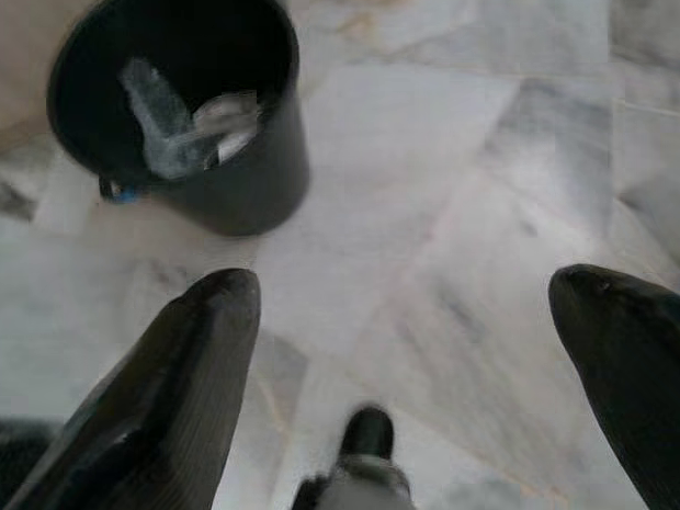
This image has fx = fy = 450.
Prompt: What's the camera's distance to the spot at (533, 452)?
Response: 65.0 centimeters.

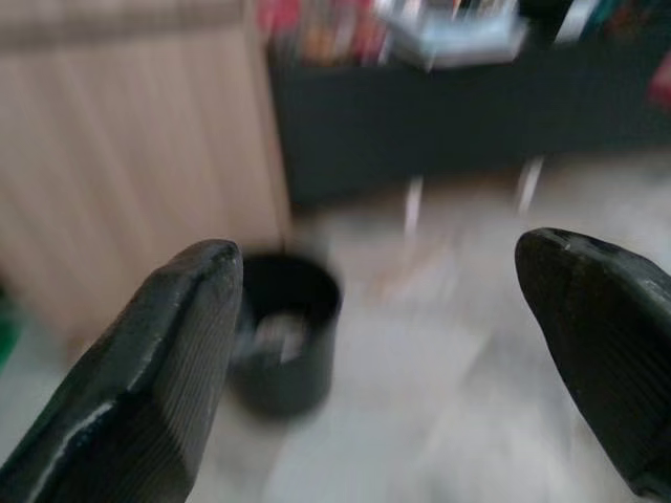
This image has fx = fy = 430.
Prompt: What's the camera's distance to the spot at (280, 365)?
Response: 76.0 centimeters.

